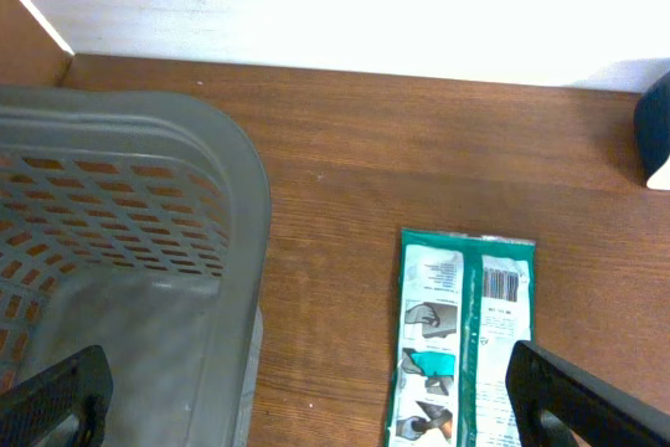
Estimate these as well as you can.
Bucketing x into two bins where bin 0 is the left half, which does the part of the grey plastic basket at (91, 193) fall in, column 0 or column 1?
Column 0.
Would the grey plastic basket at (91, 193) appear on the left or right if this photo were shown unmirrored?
Left.
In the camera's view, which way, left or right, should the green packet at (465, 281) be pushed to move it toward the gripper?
Left.
